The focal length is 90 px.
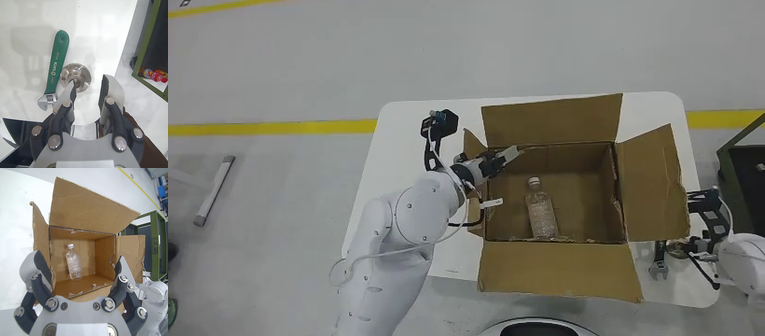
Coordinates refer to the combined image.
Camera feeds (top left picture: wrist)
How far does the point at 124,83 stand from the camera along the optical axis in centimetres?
88.4

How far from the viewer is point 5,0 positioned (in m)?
0.110

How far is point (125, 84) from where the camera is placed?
89.1 centimetres

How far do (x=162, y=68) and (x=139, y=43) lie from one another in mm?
290

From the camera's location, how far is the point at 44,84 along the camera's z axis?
17.1 cm

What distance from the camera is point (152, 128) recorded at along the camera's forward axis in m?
1.210

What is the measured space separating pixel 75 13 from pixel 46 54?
0.250ft

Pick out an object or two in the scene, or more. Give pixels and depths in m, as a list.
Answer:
- white table (30,26): 0.128 m
- metal flange (85,73): 0.155 m
- wrench (58,62): 0.145 m

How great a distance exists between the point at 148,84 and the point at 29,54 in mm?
671

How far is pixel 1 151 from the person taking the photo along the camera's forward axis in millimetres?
1352

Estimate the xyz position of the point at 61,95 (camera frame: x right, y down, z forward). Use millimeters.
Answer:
(-26, 13, 103)

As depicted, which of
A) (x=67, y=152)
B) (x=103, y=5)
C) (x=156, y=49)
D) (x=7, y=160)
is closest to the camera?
(x=67, y=152)

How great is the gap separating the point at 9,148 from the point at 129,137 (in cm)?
196.6

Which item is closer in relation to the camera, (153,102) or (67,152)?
(67,152)

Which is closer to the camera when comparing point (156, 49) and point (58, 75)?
point (58, 75)

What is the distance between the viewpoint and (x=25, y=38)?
0.442 feet

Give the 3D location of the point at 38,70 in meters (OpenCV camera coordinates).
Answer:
(-0.081, -0.024, 0.159)

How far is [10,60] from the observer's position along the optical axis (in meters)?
0.150
